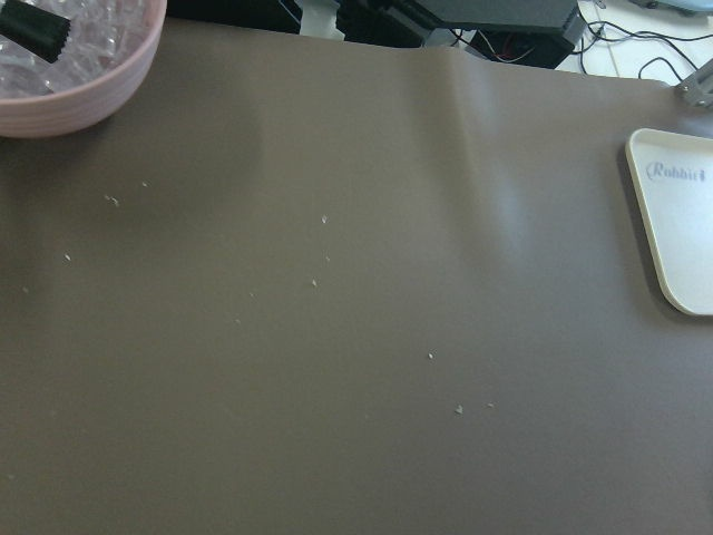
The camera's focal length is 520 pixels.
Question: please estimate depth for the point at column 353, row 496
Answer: Roughly 0.369 m from the viewpoint.

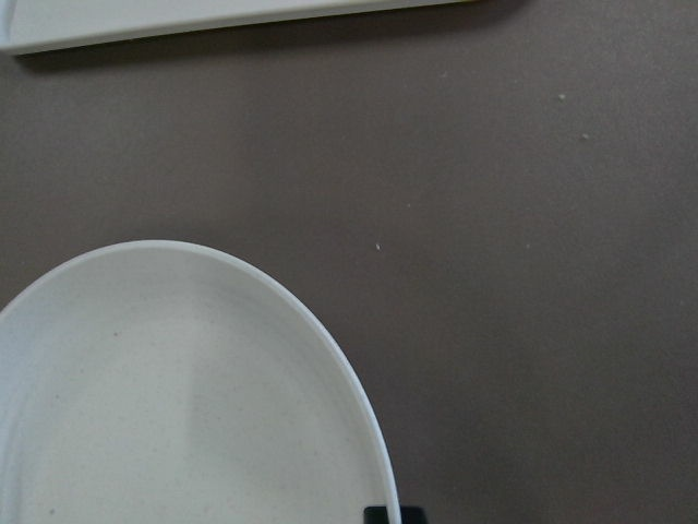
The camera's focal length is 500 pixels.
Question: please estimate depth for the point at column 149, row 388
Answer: Roughly 0.209 m from the viewpoint.

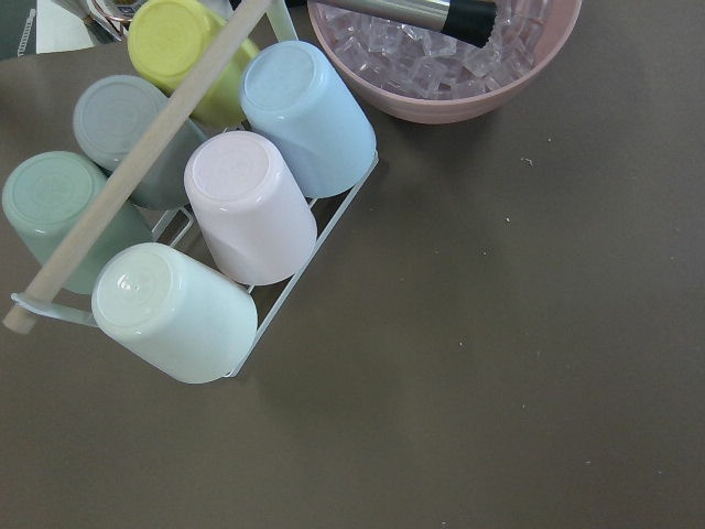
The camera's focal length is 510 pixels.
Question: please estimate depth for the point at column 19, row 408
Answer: Roughly 0.433 m from the viewpoint.

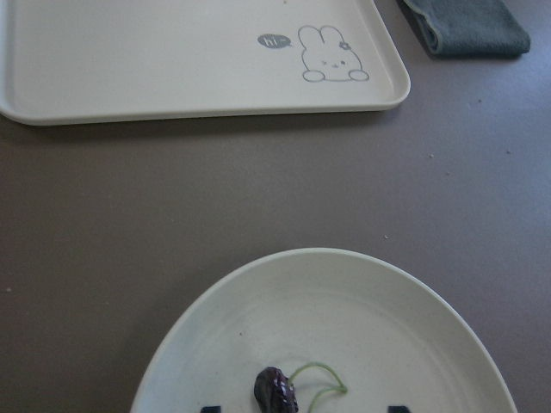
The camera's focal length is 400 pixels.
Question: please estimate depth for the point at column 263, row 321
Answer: Roughly 0.218 m from the viewpoint.

